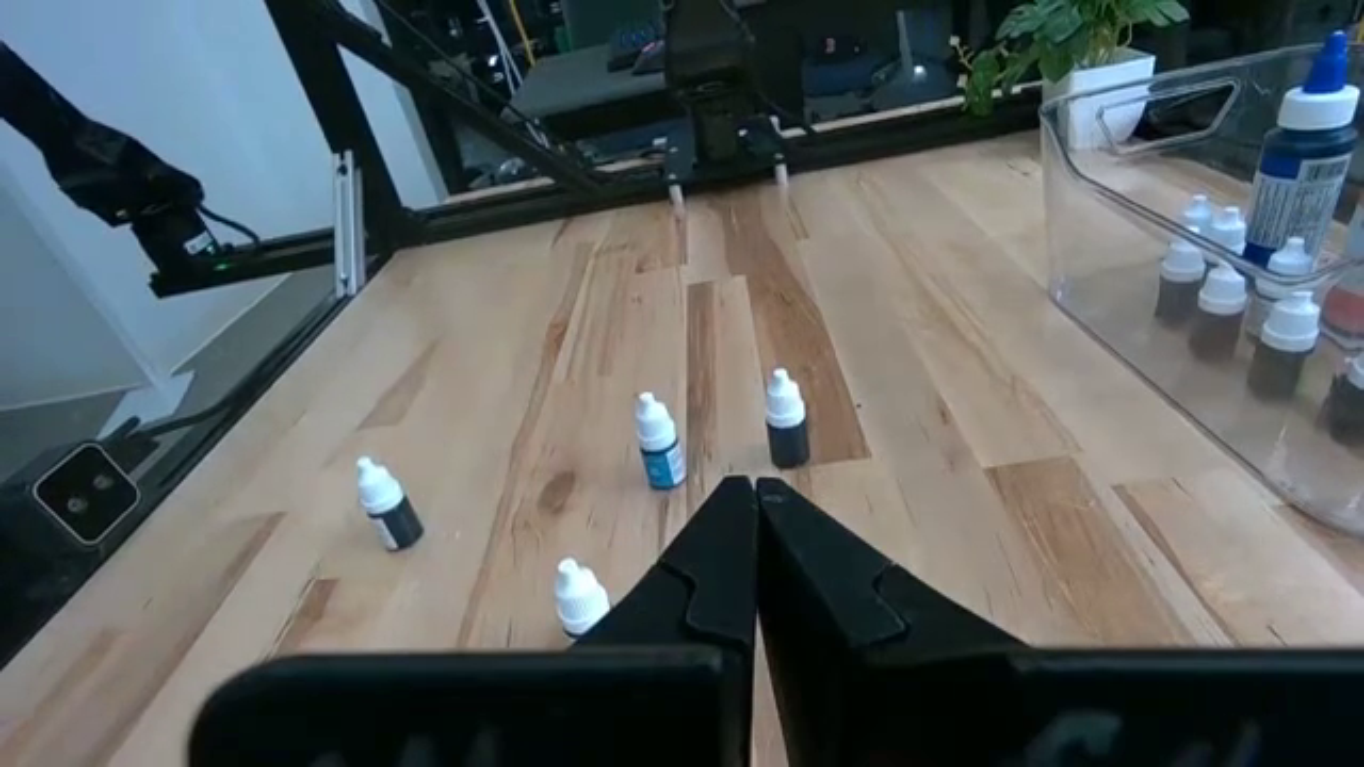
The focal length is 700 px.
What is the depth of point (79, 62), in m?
2.06
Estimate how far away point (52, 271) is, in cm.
223.3
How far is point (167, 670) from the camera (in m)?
0.29
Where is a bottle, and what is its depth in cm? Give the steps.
Position in the image: (661, 448)
Endpoints: (645, 392), (671, 487)
Size in the image = sqrt((671 - 645)^2 + (487 - 392)^2) = 98 px
True size: about 4.8 cm
Distance from the camera = focal length * true size / size in the image = 700 * 4.8 / 98 = 34.3 cm
